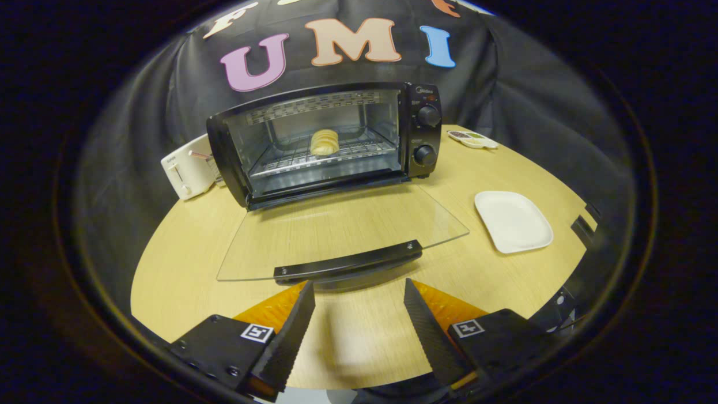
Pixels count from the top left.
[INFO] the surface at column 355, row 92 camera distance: 21.2cm
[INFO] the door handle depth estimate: 17.1cm
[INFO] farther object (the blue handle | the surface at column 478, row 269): not in the image
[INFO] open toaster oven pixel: column 327, row 140
